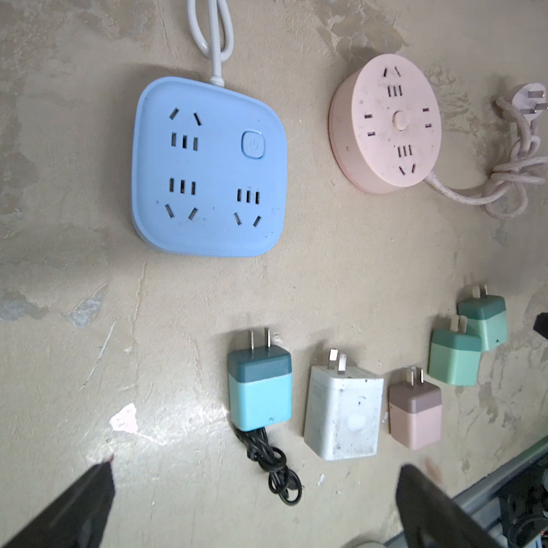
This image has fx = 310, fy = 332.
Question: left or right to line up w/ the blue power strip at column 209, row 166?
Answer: left

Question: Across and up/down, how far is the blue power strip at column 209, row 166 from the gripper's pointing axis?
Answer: 2.8 centimeters left and 5.6 centimeters up

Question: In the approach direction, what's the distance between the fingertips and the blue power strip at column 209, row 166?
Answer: 11.8 centimeters

